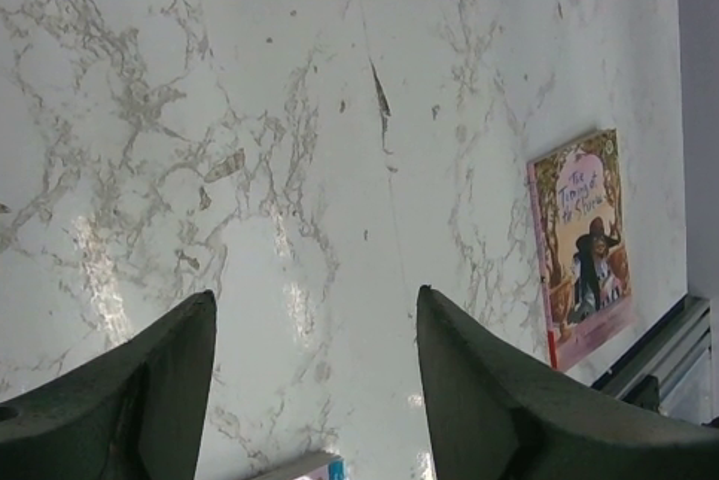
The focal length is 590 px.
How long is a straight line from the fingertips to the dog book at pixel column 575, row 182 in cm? 42.7
